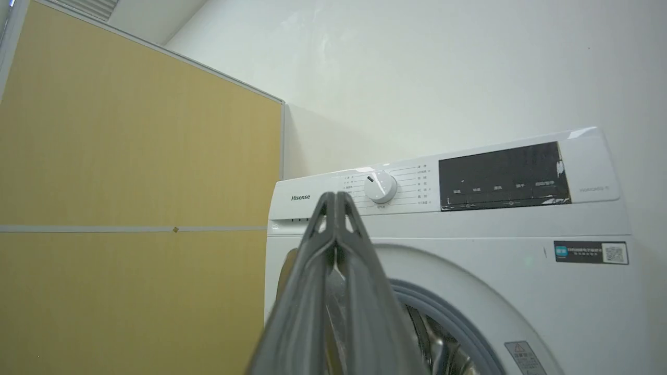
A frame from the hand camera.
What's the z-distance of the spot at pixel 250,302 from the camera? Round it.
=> 113 centimeters
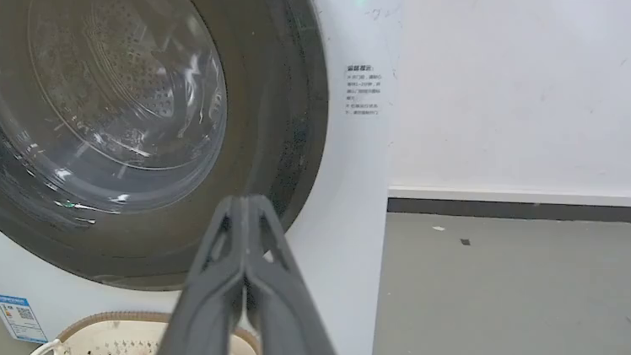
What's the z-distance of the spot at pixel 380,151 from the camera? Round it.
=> 41 centimeters
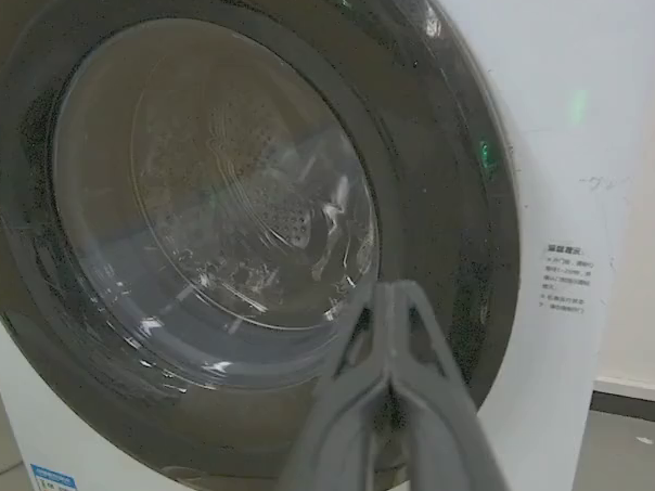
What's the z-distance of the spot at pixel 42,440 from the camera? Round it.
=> 63 centimeters
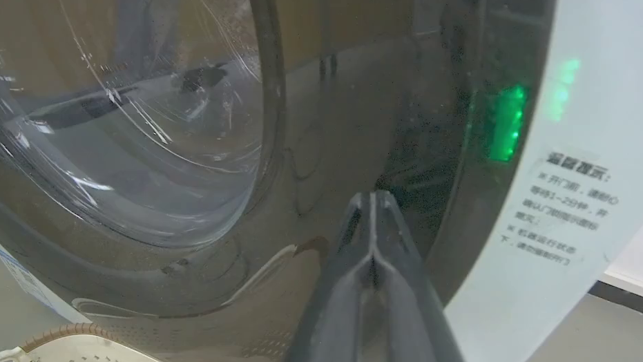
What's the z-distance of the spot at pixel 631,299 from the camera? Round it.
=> 63 centimeters
